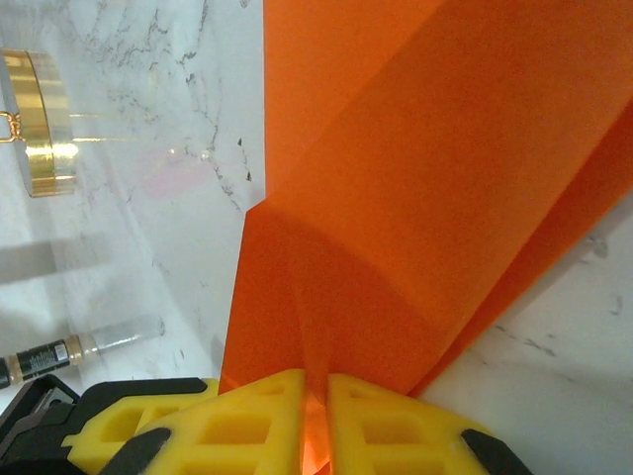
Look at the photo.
pixel (83, 445) depth value - 10.8 cm.
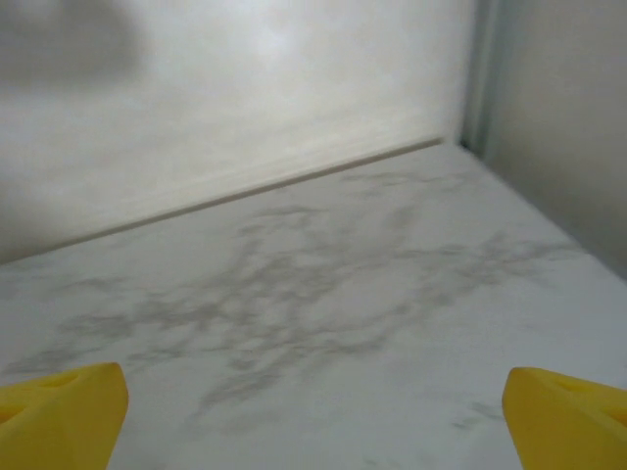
pixel (16, 224) depth value - 44.6 cm.
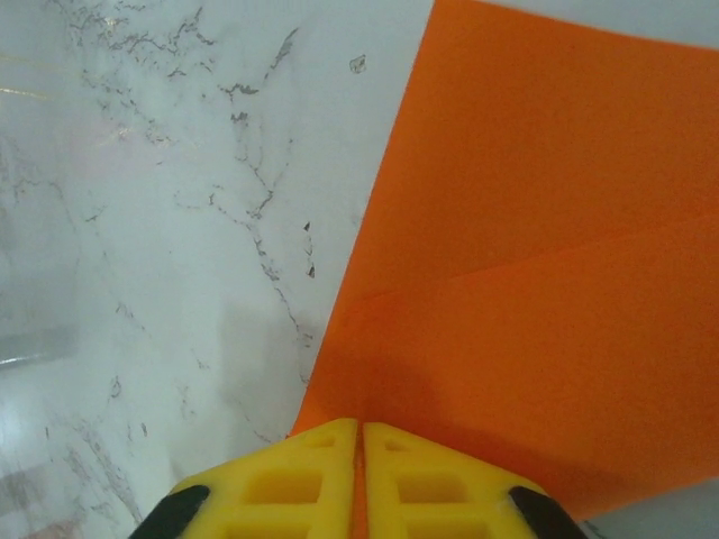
pixel (171, 499) depth value - 6.1 cm.
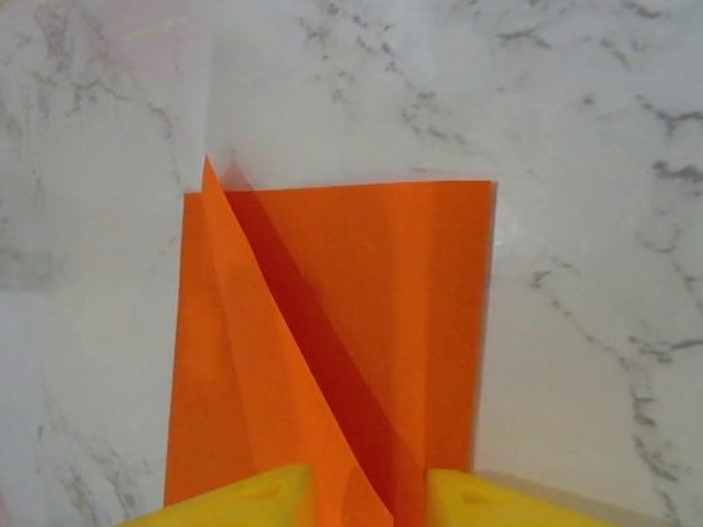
pixel (197, 226) depth value - 15.0 cm.
